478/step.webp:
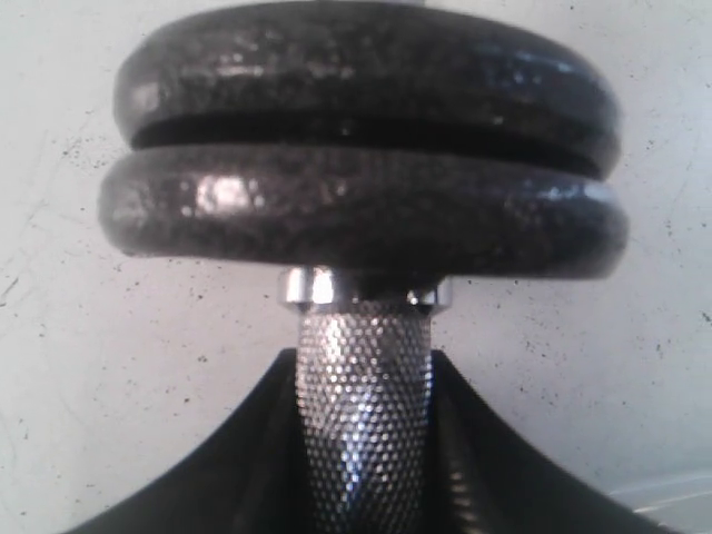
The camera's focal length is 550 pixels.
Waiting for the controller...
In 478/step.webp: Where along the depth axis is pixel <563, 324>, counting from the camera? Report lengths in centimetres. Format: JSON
{"estimate_cm": 14.5}
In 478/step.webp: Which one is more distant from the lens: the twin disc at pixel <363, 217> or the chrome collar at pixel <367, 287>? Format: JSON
{"estimate": "chrome collar"}
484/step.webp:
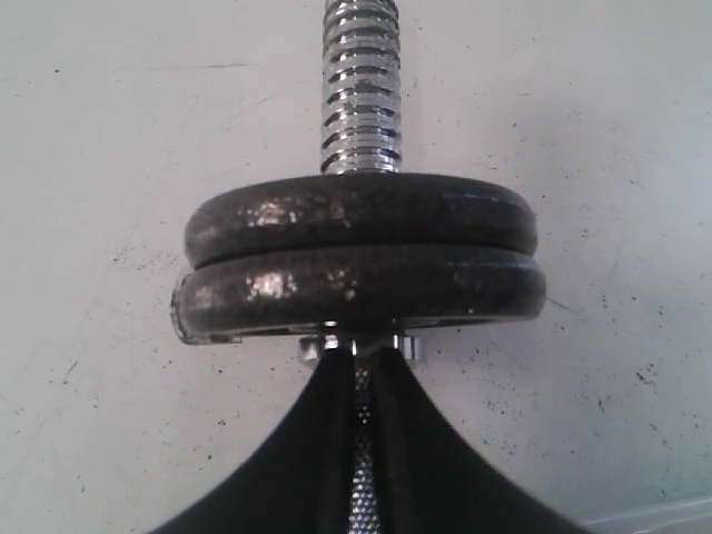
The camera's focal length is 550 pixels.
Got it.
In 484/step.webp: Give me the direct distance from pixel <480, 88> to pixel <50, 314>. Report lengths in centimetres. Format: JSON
{"estimate_cm": 16.7}
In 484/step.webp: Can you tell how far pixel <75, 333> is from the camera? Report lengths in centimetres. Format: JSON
{"estimate_cm": 15.7}
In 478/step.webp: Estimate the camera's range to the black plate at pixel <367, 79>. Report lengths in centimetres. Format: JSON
{"estimate_cm": 6.0}
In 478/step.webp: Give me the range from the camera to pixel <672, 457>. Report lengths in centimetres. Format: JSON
{"estimate_cm": 14.3}
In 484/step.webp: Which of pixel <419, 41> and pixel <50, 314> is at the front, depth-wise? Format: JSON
{"estimate": "pixel <50, 314>"}
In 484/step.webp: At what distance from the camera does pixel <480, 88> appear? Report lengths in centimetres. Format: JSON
{"estimate_cm": 21.3}
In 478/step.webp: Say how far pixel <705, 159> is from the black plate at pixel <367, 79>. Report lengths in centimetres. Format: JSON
{"estimate_cm": 15.1}
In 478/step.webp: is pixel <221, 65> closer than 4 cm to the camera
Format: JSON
{"estimate": false}
